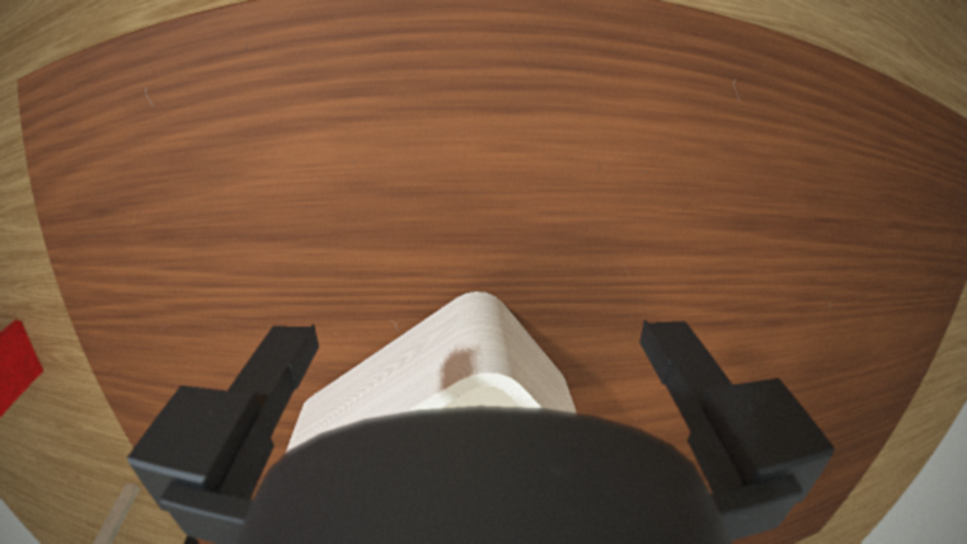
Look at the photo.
Q1. Sideways and up-down adjustment to point the claw at pixel (269, 114), in cm? Just the number. Positive means left and down.
A1. [11.5, -6.7]

Q2. Looking at the image, how far left or right of the fingertips is pixel (381, 301), in cm? Just the number. Positive means left.
A2. 6.0

Q3. What's the offset between my fingertips and pixel (375, 369), per axis of my own frame, in cm? Just the number. Use signs: + is left and down and forward.
A3. [6.4, 8.8, 9.7]

Q4. Can you tell how far pixel (381, 301) is from the camera, in cm? Just the number.
A4. 26.2

